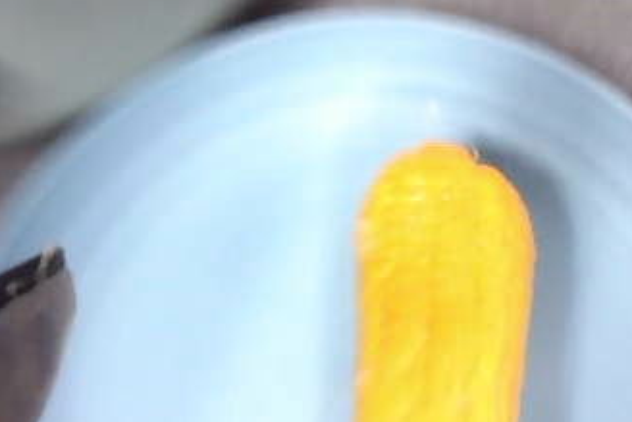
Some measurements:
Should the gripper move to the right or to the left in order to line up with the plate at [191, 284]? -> left
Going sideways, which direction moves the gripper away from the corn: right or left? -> left
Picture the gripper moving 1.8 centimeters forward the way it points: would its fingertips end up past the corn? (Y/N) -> N
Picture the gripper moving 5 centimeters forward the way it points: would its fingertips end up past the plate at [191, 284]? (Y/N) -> N
